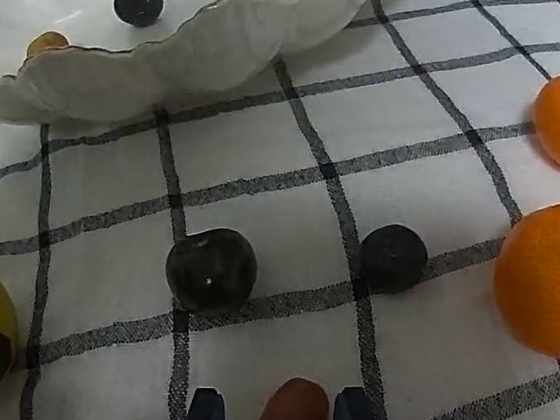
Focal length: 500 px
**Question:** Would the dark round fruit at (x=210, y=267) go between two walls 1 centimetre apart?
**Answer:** No

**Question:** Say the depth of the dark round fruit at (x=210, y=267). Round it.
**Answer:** 15 centimetres or so.

